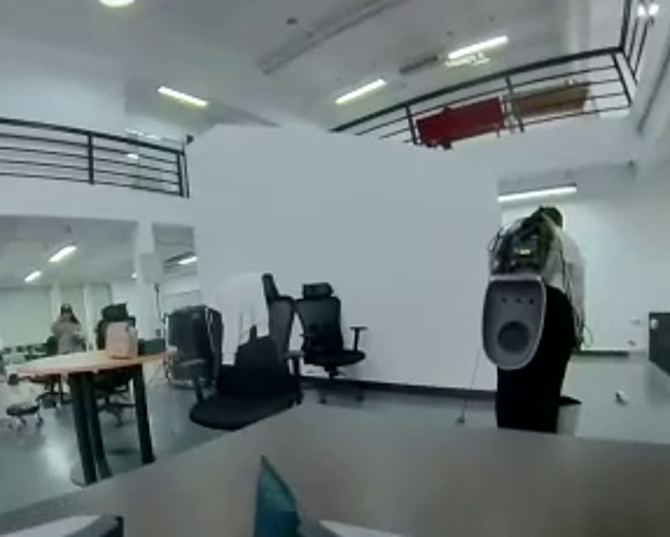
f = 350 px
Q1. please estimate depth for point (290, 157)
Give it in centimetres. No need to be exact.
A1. ~417 centimetres

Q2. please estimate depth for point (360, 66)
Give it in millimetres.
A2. ~7505 millimetres

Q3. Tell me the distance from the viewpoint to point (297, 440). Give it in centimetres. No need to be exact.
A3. ~42 centimetres

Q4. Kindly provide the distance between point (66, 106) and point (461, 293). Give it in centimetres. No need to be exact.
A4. ~524 centimetres

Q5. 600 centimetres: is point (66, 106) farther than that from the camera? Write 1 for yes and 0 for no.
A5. 0

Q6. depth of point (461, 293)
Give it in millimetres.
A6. ~3364 millimetres

